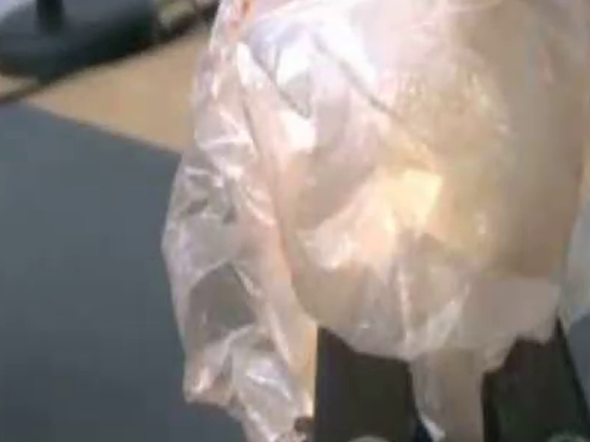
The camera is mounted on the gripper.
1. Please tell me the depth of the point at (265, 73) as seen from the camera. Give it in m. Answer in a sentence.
The point at (265, 73) is at a depth of 0.122 m.
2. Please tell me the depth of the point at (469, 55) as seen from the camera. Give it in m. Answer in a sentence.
The point at (469, 55) is at a depth of 0.109 m.
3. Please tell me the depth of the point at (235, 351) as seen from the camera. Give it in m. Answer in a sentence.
The point at (235, 351) is at a depth of 0.141 m.
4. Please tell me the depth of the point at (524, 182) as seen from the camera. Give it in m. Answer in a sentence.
The point at (524, 182) is at a depth of 0.109 m.
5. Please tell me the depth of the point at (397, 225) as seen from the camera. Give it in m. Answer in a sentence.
The point at (397, 225) is at a depth of 0.110 m.
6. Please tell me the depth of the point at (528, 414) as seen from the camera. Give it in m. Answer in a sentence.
The point at (528, 414) is at a depth of 0.100 m.
